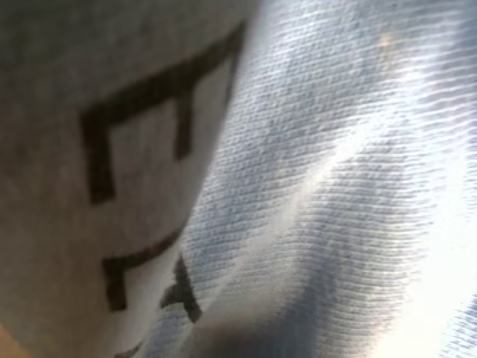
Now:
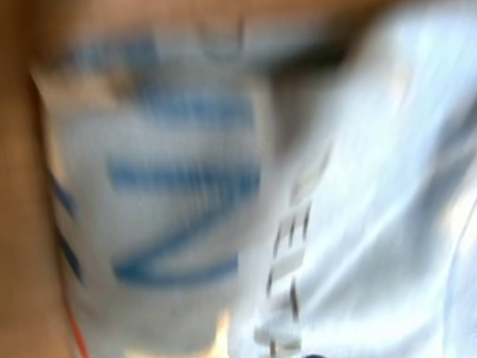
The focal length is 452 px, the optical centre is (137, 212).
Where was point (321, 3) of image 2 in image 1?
out of view
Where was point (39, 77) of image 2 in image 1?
out of view
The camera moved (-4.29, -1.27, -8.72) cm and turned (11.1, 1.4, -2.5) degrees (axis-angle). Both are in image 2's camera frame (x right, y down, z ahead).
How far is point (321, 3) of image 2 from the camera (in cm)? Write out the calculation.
Same point in image 1: out of view, so can't triangulate
Estimated depth ≈ 12.8 cm
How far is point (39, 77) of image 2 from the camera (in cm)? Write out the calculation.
Same point in image 1: out of view, so can't triangulate
Estimated depth ≈ 12.5 cm
